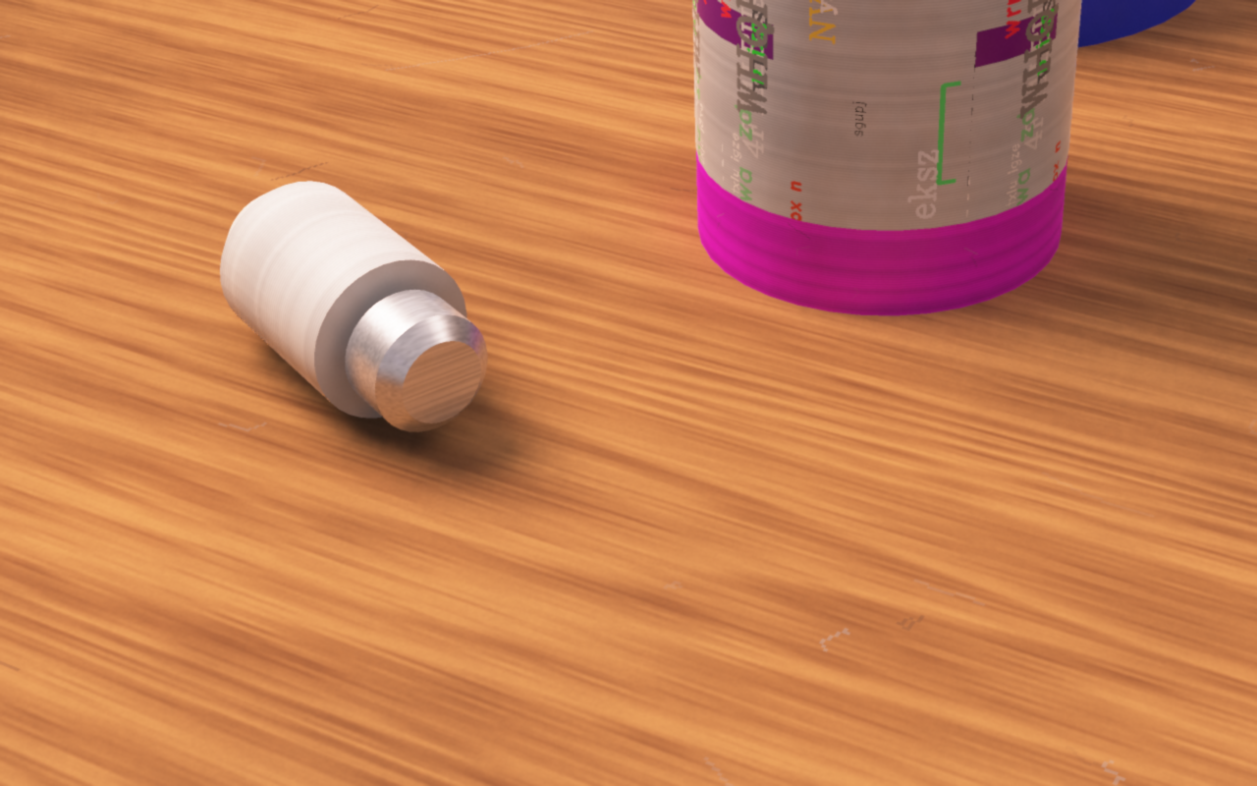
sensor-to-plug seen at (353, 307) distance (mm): 304
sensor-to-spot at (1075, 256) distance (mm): 349
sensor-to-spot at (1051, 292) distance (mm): 340
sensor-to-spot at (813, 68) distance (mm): 316
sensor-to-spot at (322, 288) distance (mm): 305
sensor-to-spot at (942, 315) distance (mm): 335
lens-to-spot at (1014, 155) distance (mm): 327
